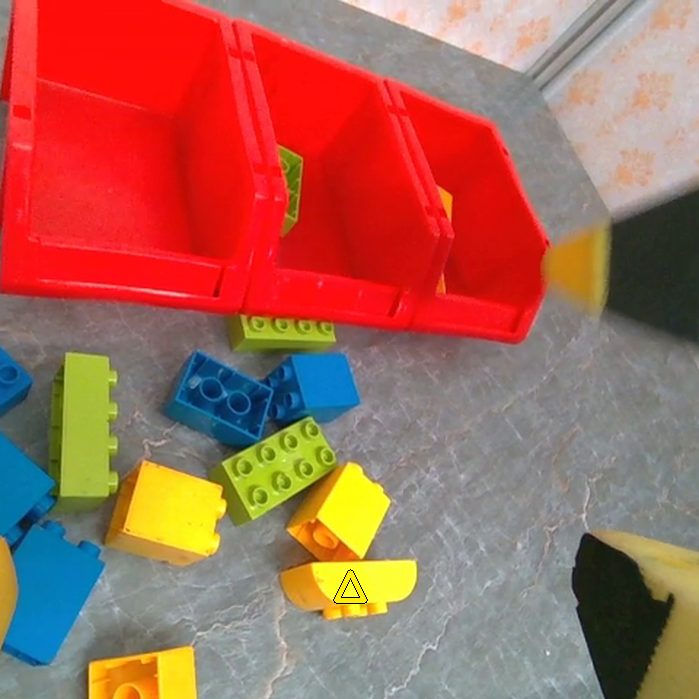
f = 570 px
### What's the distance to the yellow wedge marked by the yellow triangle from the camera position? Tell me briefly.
That's 268 millimetres.

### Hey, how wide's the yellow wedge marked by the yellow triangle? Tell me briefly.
26 millimetres or so.

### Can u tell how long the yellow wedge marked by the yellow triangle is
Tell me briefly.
About 65 millimetres.

